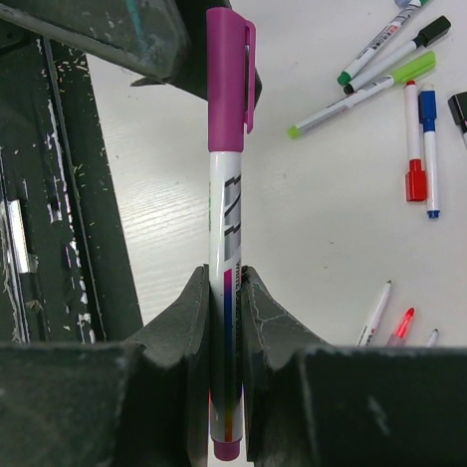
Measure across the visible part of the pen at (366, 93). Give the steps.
True span ≈ 13.8 cm
Edge pixels: (288, 133), (435, 58)
Apparent span = √((435 − 288)² + (133 − 58)²) = 165 px
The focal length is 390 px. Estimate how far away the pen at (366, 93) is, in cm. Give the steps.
Depth = focal length × true span / apparent span = 390 × 13.8 / 165 = 32.6 cm
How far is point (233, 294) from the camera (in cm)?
11.9
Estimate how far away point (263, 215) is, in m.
0.331
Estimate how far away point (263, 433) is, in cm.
6.8
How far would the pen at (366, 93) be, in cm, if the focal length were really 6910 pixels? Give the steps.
Depth = focal length × true span / apparent span = 6910 × 13.8 / 165 = 577.9 cm
